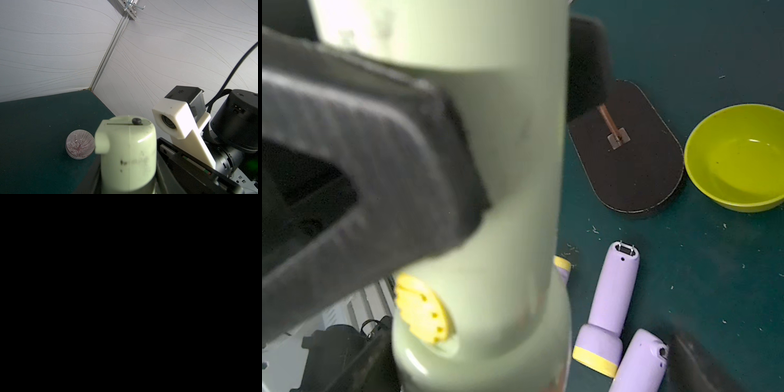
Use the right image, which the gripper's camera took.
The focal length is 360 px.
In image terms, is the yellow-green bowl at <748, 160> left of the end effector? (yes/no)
No
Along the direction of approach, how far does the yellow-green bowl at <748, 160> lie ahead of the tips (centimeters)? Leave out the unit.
29.0
